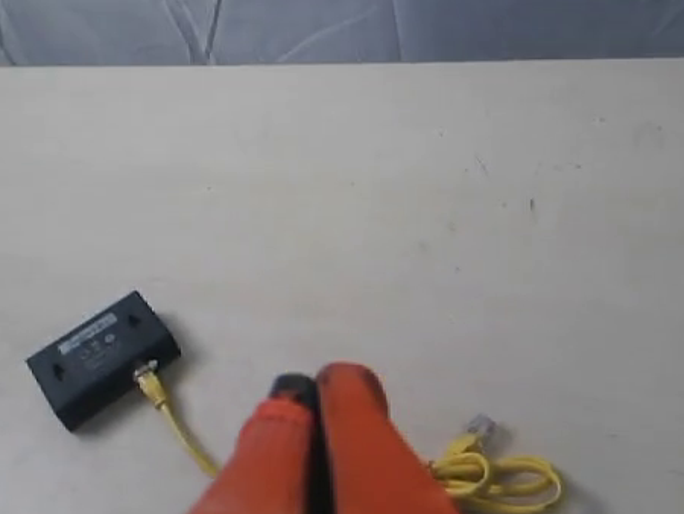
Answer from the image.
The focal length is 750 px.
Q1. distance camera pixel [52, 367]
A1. about 471 millimeters

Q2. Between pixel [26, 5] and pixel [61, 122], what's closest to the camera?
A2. pixel [61, 122]

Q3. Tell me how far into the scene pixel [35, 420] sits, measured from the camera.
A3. about 474 millimeters

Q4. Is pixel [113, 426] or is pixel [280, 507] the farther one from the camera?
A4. pixel [113, 426]

